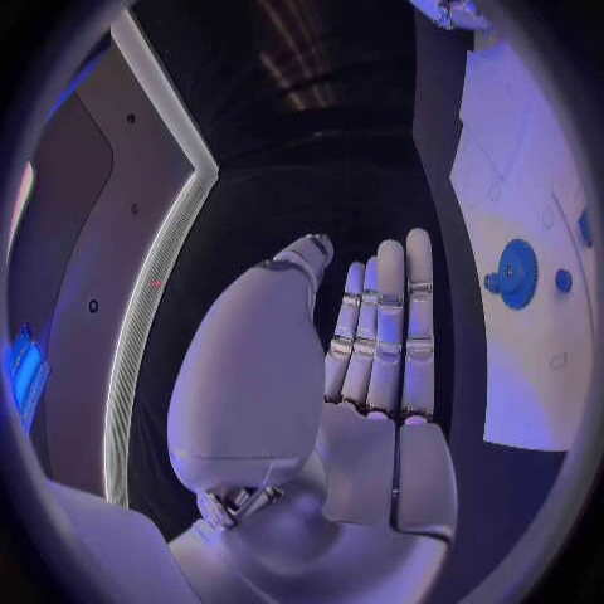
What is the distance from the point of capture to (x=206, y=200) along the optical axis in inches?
49.62

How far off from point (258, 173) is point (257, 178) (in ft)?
0.167

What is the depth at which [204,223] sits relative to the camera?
1131 millimetres

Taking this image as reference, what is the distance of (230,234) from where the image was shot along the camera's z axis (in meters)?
0.961

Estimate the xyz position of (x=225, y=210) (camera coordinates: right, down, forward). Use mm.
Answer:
(-561, -521, 1078)

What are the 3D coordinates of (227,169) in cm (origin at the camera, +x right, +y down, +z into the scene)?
(-73.6, -101.0, 134.1)

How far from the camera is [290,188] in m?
0.923

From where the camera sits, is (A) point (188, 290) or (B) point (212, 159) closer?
(A) point (188, 290)

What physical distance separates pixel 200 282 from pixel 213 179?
38.38 inches

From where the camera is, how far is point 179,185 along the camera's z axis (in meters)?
1.138

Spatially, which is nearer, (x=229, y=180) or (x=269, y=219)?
(x=269, y=219)

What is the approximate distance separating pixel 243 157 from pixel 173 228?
0.797m

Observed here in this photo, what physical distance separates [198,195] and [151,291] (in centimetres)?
77.2

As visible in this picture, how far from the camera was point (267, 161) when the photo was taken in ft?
3.665

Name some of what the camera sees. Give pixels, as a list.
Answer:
- gear (516, 269)

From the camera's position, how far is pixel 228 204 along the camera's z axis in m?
1.093

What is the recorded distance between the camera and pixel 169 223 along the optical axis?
1.077m
